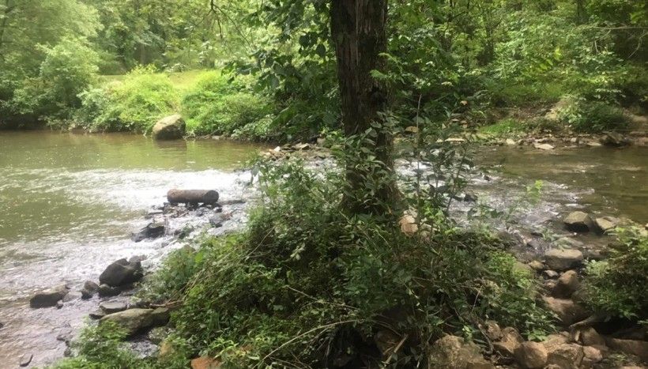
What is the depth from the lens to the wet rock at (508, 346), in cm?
297.3
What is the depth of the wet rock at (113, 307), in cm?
486.7
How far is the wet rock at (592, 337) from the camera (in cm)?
319.1
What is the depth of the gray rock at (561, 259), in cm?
461.7
